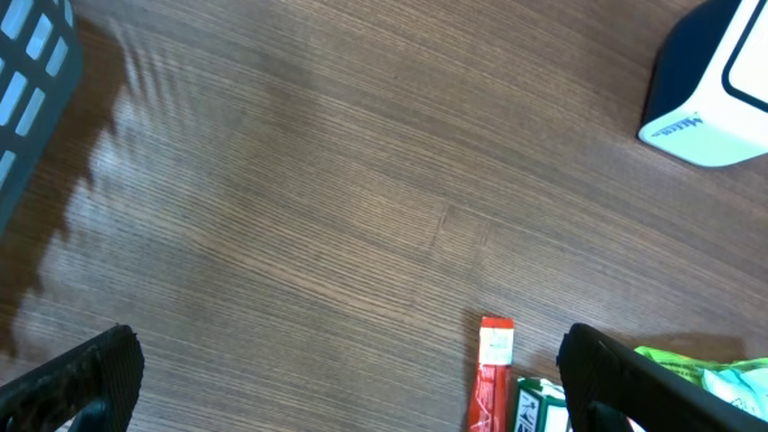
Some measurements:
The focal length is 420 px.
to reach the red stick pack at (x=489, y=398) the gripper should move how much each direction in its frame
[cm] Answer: Right by 10 centimetres, down by 19 centimetres, forward by 14 centimetres.
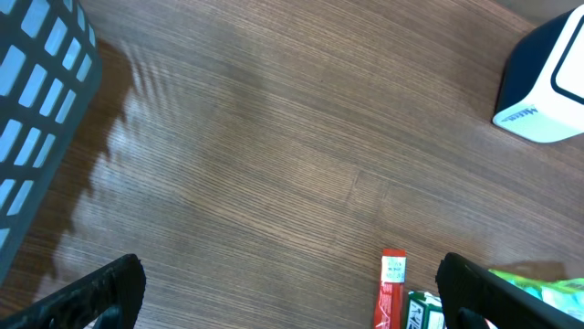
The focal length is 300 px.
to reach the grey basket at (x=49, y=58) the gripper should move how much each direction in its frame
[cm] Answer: Left by 16 centimetres, up by 5 centimetres, forward by 13 centimetres.
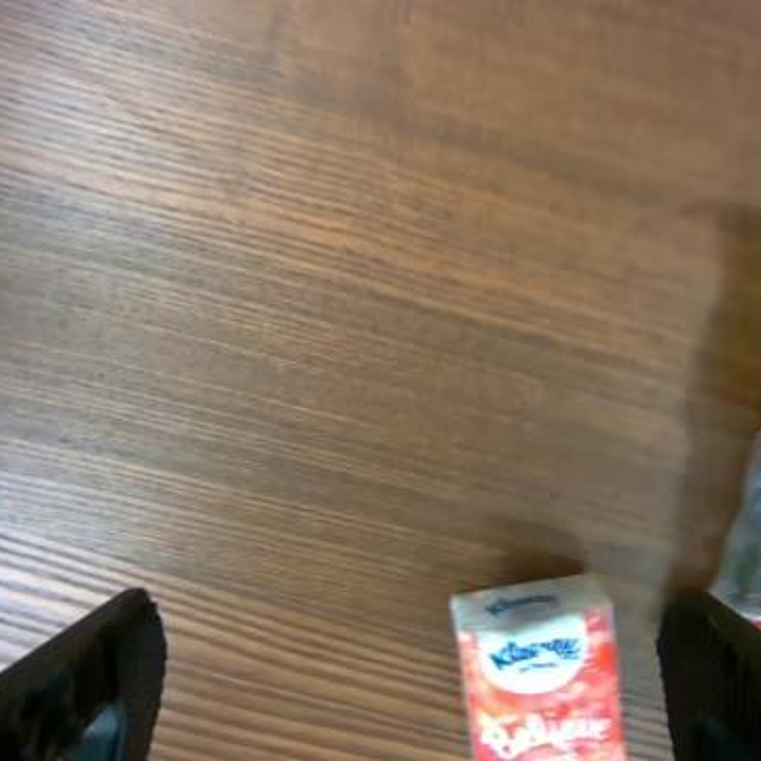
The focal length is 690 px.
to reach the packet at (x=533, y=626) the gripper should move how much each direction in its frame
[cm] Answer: Right by 4 centimetres, down by 10 centimetres, forward by 10 centimetres.
